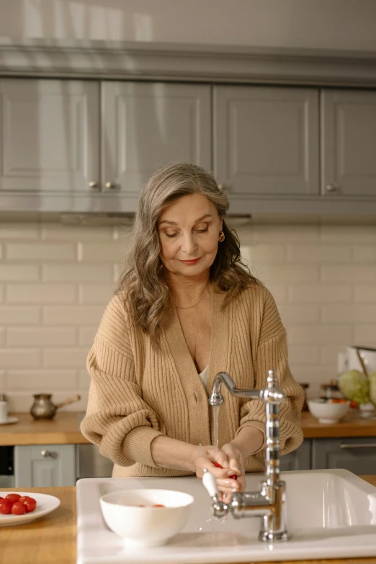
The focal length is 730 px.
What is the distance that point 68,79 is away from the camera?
9.99 ft

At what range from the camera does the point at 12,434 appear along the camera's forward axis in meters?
2.80

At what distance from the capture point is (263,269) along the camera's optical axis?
3.52 metres

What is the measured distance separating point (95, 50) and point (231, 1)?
36.4 inches

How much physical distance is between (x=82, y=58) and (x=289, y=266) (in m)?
1.36

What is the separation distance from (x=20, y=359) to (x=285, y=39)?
199cm

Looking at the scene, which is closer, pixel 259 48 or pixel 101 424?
pixel 101 424

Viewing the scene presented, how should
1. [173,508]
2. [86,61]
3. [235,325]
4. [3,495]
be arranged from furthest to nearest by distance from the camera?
[86,61] > [235,325] > [3,495] > [173,508]

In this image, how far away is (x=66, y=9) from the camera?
3416mm

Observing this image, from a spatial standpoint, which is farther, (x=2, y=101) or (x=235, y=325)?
(x=2, y=101)

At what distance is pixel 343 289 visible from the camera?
3570mm

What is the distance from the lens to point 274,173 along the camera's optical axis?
123 inches

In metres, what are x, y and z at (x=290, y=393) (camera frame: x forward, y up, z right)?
(1.90, -0.29, 0.27)

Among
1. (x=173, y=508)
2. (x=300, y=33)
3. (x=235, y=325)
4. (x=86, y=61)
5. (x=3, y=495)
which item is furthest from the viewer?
(x=300, y=33)

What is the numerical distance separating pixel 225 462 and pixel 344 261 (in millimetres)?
2164

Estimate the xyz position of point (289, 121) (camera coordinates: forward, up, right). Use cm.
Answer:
(315, 69, 44)

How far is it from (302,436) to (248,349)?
0.27 meters

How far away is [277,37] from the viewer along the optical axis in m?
3.57

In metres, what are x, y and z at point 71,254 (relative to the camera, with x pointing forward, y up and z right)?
(3.40, 0.13, -0.54)

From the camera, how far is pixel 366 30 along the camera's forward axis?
3664mm

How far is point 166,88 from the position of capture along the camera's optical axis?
3.08 m

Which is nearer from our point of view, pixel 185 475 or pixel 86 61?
pixel 185 475

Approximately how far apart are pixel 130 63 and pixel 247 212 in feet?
2.56
